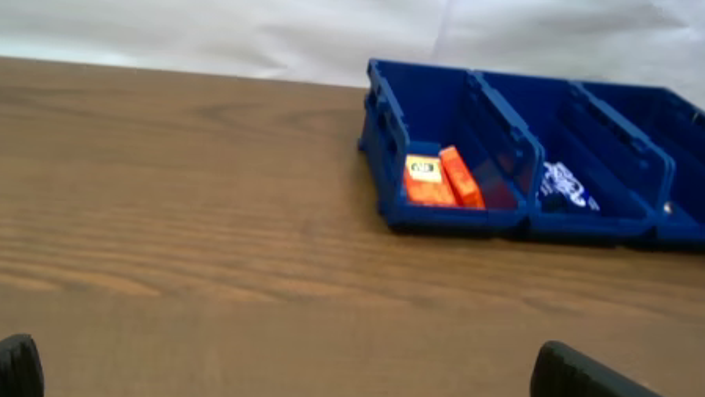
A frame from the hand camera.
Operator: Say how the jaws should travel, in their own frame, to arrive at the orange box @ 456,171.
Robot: right: 14.0 cm; down: 10.5 cm; forward: 31.7 cm
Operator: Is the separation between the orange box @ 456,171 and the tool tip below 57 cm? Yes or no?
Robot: yes
